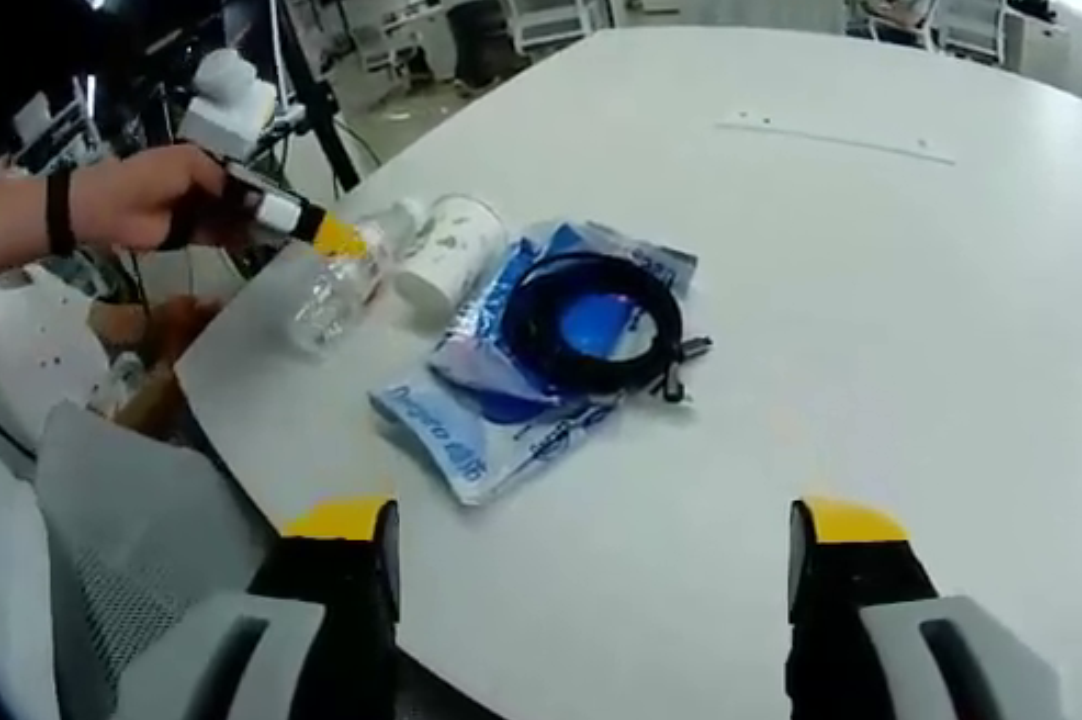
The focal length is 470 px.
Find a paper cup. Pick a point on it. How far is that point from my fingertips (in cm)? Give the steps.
Where the fingertips would meet: at (618, 488), depth ≈ 12.8 cm
Paper cup: at (464, 233), depth ≈ 33.5 cm
Forward = object depth - fingertip depth = 33.5 - 12.8 = 20.7 cm
Right of the fingertips ≈ -9.7 cm
Down from the fingertips ≈ -10.4 cm
Straight-line distance = √(forward² + right² + down²) = √(20.7² + (-9.7)² + (-10.4)²) = 25.1 cm
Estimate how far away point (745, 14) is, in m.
0.960
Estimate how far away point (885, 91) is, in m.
0.543
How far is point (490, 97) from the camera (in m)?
0.774
